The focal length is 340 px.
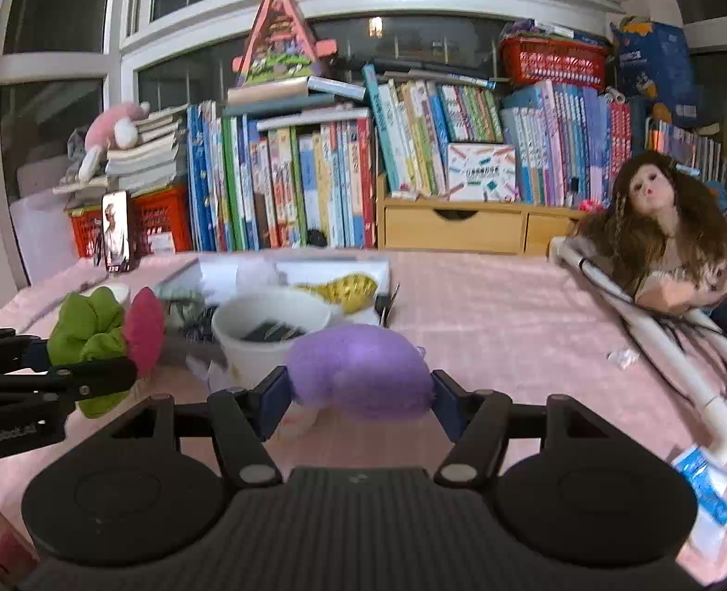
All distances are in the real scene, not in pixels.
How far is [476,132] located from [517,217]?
171 mm

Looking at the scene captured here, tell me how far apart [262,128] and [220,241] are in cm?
23.1

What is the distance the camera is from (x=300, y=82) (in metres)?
0.530

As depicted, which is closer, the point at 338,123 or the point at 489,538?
the point at 489,538

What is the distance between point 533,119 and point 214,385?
0.588m

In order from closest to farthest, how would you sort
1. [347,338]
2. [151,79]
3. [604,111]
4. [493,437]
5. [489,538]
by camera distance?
[489,538]
[493,437]
[347,338]
[604,111]
[151,79]

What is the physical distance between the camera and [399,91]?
53.5cm

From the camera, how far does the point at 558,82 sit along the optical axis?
46.0cm

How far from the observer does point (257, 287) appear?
0.409m

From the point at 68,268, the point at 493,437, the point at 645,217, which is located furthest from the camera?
the point at 68,268

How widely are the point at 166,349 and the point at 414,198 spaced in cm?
43.5

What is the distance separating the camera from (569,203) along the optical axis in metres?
0.514

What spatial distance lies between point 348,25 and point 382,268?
2.001ft

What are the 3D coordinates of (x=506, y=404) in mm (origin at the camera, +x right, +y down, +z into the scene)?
(39, 30, 86)

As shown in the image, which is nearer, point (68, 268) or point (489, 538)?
point (489, 538)

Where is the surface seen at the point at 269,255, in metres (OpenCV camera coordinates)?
(-0.168, -0.072, 0.605)

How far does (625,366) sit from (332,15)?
0.829 m

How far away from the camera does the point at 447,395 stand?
0.109 meters

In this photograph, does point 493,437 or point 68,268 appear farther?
point 68,268

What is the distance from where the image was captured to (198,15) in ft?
1.867

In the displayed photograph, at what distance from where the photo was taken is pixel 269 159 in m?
0.581

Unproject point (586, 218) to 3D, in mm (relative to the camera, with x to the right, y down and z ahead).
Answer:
(318, -108, 408)

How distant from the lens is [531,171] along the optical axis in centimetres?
51.3
